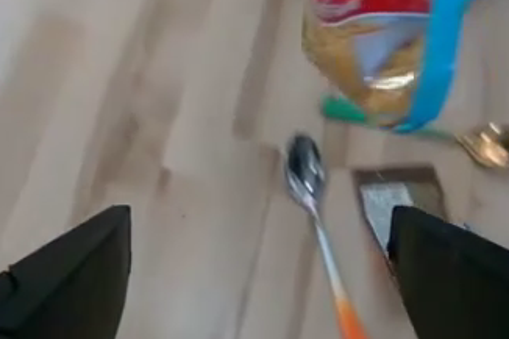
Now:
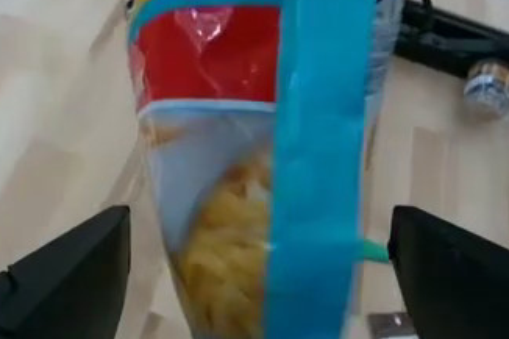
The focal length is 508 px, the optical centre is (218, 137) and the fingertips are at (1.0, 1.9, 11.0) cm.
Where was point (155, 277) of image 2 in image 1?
[166, 134]
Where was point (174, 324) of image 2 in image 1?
[184, 176]
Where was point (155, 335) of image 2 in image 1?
[167, 188]
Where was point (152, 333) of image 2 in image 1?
[164, 187]
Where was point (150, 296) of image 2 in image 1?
[161, 152]
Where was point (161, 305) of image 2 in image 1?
[171, 161]
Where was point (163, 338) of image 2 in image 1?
[173, 189]
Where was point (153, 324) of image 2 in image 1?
[165, 179]
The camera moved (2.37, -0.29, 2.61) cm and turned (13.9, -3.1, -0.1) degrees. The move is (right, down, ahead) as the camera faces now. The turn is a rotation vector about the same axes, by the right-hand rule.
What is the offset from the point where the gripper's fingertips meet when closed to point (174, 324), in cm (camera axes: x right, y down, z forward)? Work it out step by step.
Match in image 1: (184, 176)
Lens distortion: small
Corrected for the turn = (184, 176) rotated by (-13.9, 3.1, 0.1) degrees = (210, 305)
Disparity in x = 210 - 174 = 36 px
Pixels from centre = 210 - 218 = -8 px
Depth = (focal length * move right - pixels from centre * move ahead) / disparity = (508 * 2.37 - (-8) * 2.61) / 36 = (1203.96 - (-20.88)) / 36 = 1224.84 / 36 = 34.0 cm
Right of the camera = (x - centre x) * depth / focal length = (174 - 218) * 34.0 / 508 = -2.9 cm
Down from the camera = (y - centre y) * depth / focal length = (324 - 137) * 34.0 / 508 = 12.5 cm
Offset = (right, down, depth) - fingertips = (-2.9, 12.5, 34.0) - (1.0, 1.9, 11.0) = (-3.9, 10.6, 23.0) cm
Between the fingers? no
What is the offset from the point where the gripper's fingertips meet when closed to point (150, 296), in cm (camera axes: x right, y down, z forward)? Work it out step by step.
Match in image 1: (161, 152)
Lens distortion: small
Corrected for the turn = (161, 152) rotated by (-13.9, 3.1, 0.1) degrees = (187, 278)
Disparity in x = 187 - 150 = 37 px
Pixels from centre = 187 - 218 = -31 px
Depth = (focal length * move right - pixels from centre * move ahead) / disparity = (508 * 2.37 - (-31) * 2.61) / 37 = (1203.96 - (-80.91)) / 37 = 1284.87 / 37 = 34.7 cm
Right of the camera = (x - centre x) * depth / focal length = (150 - 218) * 34.7 / 508 = -4.6 cm
Down from the camera = (y - centre y) * depth / focal length = (296 - 137) * 34.7 / 508 = 10.9 cm
Offset = (right, down, depth) - fingertips = (-4.6, 10.9, 34.7) - (1.0, 1.9, 11.0) = (-5.6, 9.0, 23.7) cm
Between the fingers? no
